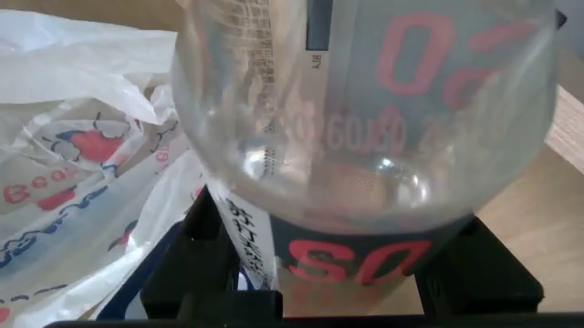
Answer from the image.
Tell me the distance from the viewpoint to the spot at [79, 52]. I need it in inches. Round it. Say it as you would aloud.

nine inches

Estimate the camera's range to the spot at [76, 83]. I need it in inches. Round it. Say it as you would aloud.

nine inches

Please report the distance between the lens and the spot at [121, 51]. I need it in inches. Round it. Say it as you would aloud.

nine inches

